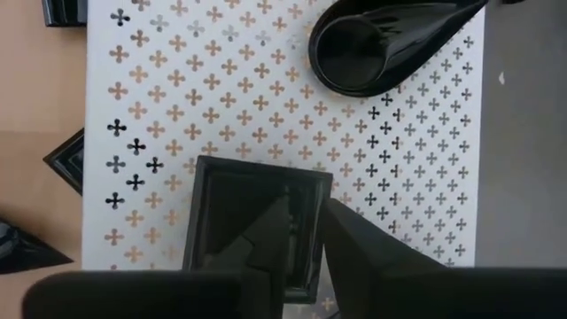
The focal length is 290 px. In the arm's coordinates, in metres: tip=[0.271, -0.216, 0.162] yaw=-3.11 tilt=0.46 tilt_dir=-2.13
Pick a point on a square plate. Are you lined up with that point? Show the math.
Square plate: at (239, 186)
Going straight down, the gripper lands at: (294, 204)
Offset right in the image ≈ -0.023 m
Offset up in the image ≈ 0.008 m
Image right, in the arm's axes = (cos(yaw), sin(yaw)) = (cos(-3.11), sin(-3.11)) = (-1.000, -0.032)
Image up, in the arm's axes = (-sin(yaw), cos(yaw)) = (0.032, -1.000)
Move = offset right × image right + offset up × image up = -0.023 × (-1.000, -0.032) + 0.008 × (0.032, -1.000) = (0.023, -0.007) m
Goal = tip + move = (0.271, -0.216) + (0.023, -0.007) = (0.294, -0.223) m
Length of the move = √(0.023² + (-0.007)²) = 0.024 m
Lined up (within 0.02 m)? 0.024 ≥ 0.02, so no
